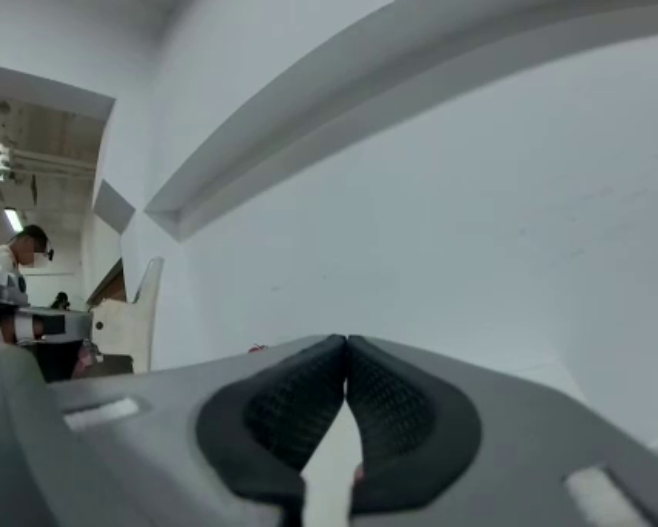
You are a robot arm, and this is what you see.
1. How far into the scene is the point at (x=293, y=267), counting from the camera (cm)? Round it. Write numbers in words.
Sixty-three centimetres.
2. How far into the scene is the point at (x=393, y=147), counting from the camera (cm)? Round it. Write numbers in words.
Forty-five centimetres.
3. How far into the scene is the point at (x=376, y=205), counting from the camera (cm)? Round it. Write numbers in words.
Forty-nine centimetres.
